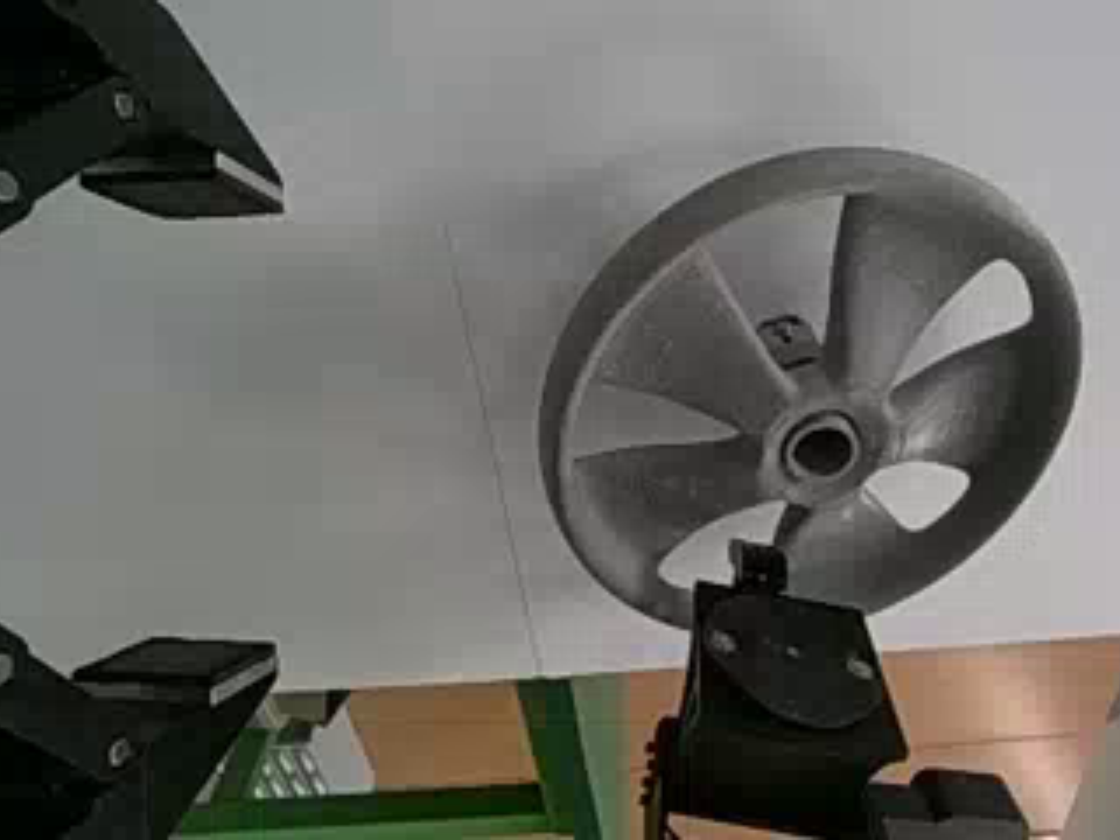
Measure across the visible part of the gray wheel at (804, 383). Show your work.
Actual size ≈ 27.6 cm
Edges: (543, 403), (1077, 363)
Size in the image = sqrt((1077 - 543)^2 + (403 - 363)^2) = 535 px
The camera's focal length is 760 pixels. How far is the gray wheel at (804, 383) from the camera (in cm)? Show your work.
Distance from the camera = focal length * actual size / size in the image = 760 * 27.6 / 535 = 39.2 cm
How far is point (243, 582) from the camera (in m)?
0.590
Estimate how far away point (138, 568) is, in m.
0.582
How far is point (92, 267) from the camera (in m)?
0.454
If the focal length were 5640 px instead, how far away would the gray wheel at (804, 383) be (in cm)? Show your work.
Distance from the camera = focal length * actual size / size in the image = 5640 * 27.6 / 535 = 291.0 cm
